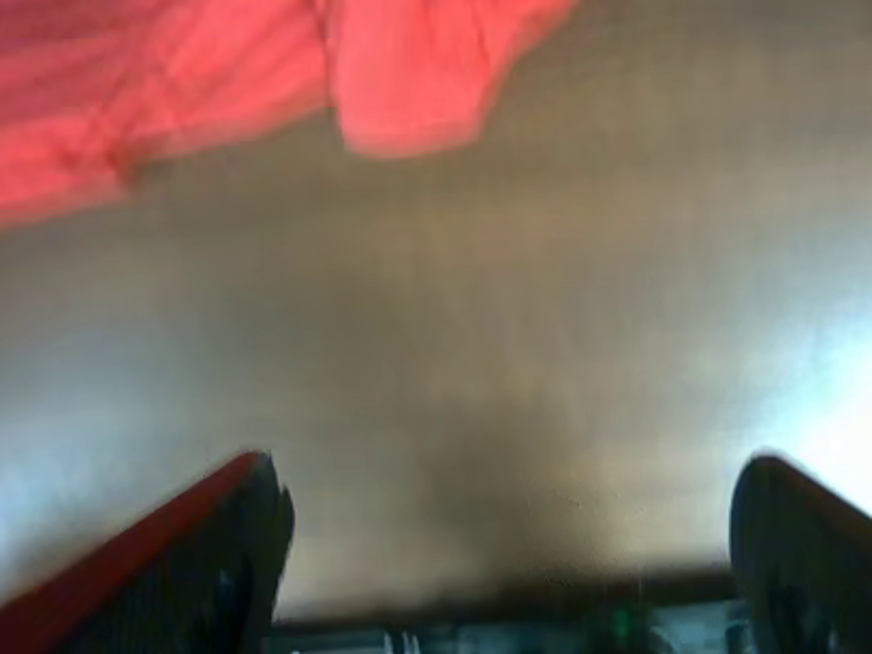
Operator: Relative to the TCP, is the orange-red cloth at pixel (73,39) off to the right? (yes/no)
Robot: No
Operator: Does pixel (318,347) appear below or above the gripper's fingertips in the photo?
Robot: Above
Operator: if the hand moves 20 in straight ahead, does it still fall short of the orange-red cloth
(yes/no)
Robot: No
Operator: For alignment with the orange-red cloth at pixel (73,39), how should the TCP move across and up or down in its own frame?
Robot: 9.7 in to the left, 1.4 in up
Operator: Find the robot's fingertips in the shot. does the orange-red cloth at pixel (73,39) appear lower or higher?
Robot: Higher
